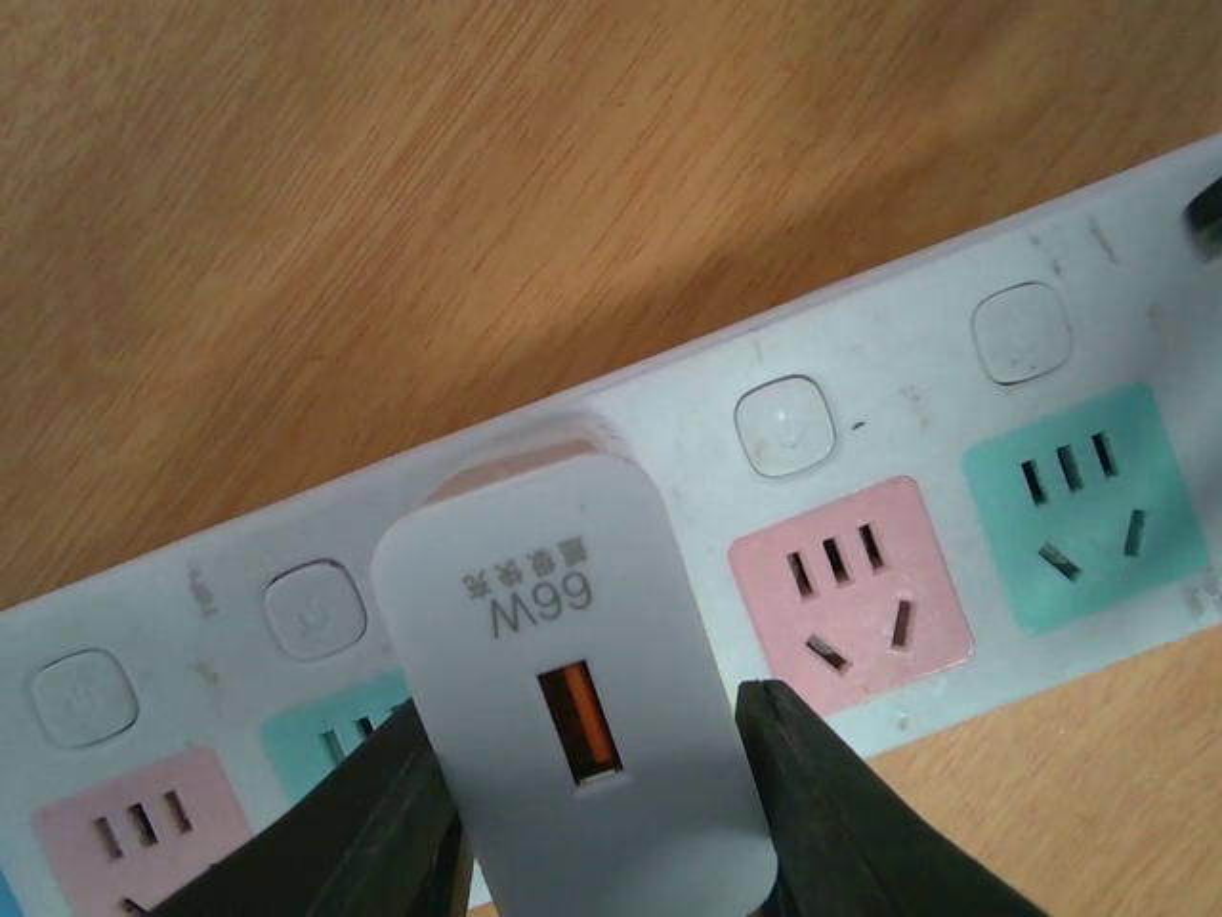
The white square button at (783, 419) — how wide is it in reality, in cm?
1.5 centimeters
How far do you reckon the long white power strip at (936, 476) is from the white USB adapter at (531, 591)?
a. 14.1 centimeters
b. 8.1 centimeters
b
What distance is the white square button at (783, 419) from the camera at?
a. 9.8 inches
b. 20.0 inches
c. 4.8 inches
c
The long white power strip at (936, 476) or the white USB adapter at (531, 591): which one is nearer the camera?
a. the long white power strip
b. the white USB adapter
b
